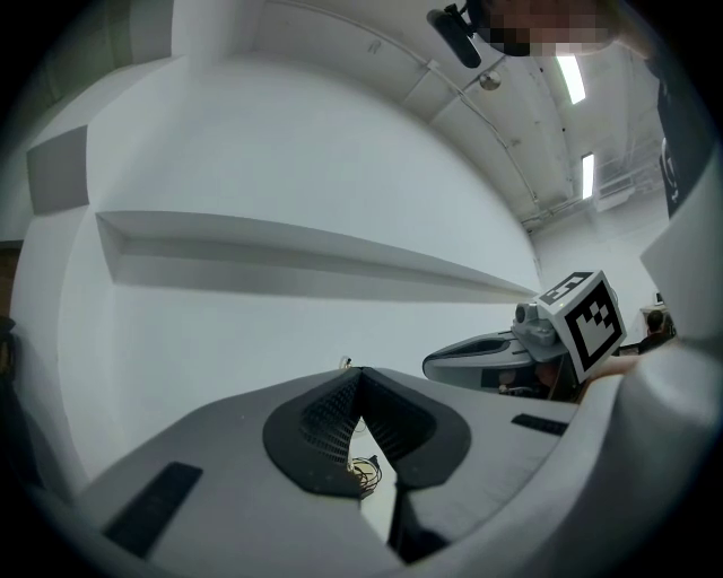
in the picture how much farther away the spot at pixel (480, 208) is than the spot at pixel (217, 357) About 0.777 m further away.
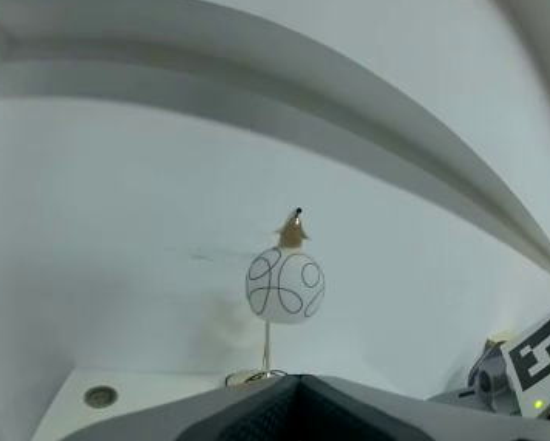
in the picture how much farther away the spot at pixel (297, 123) is than the spot at pixel (178, 147) About 0.081 m further away.
